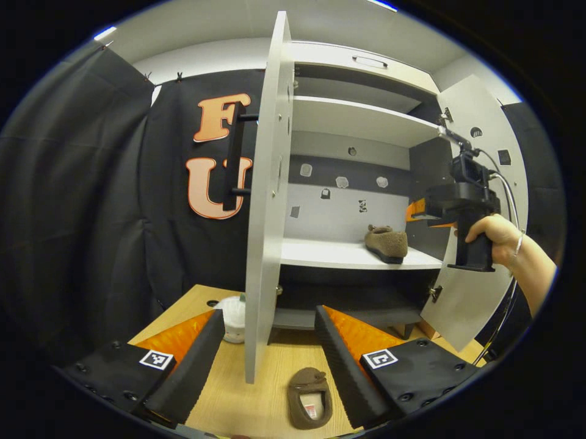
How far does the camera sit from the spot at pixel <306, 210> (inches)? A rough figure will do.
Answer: 28
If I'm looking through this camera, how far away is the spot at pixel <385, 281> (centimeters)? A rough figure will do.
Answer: 71
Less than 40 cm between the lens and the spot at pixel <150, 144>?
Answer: no
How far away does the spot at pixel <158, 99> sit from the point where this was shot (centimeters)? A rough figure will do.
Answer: 75
